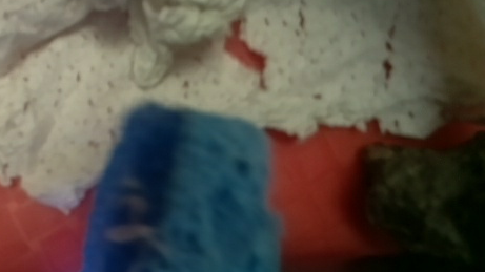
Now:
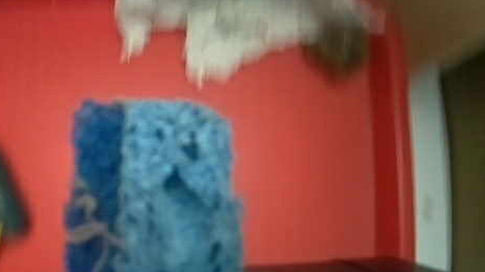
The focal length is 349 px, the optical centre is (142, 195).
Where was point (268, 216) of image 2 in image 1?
out of view
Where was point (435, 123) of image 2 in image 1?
out of view
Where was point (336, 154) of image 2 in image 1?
out of view
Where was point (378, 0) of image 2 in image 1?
out of view
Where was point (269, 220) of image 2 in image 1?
out of view
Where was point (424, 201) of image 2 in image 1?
out of view
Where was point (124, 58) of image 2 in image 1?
out of view
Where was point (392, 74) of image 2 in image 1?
out of view
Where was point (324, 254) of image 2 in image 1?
out of view
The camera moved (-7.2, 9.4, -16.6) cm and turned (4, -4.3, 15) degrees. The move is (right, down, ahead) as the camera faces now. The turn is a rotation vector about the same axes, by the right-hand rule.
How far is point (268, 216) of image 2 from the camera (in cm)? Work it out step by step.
Same point in image 1: out of view, so can't triangulate
Depth ≈ 22.7 cm
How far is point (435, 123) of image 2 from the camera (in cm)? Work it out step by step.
Same point in image 1: out of view, so can't triangulate
Depth ≈ 22.7 cm
